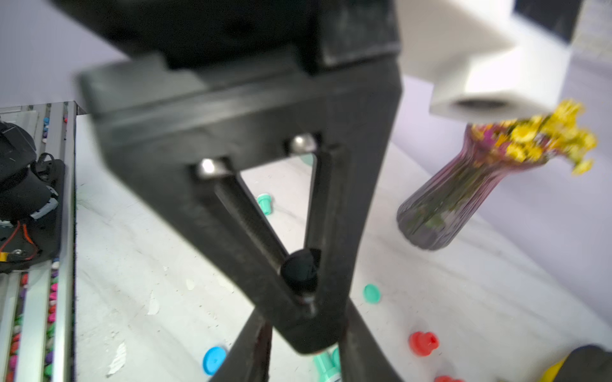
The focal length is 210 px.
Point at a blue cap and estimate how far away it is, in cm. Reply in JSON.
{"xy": [215, 354], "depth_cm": 26.3}
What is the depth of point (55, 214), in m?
0.335
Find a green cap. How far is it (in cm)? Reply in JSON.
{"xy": [324, 368], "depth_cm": 25.7}
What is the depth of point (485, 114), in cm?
9.1
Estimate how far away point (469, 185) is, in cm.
31.2
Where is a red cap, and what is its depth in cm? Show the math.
Position in the image: (424, 343)
Edges: (409, 344), (439, 344)
Apparent size = 439 - 409 = 30 px
Physical size ≈ 3.9 cm
Distance from the camera = focal length × physical size / apparent size = 210 × 3.9 / 30 = 27.3 cm
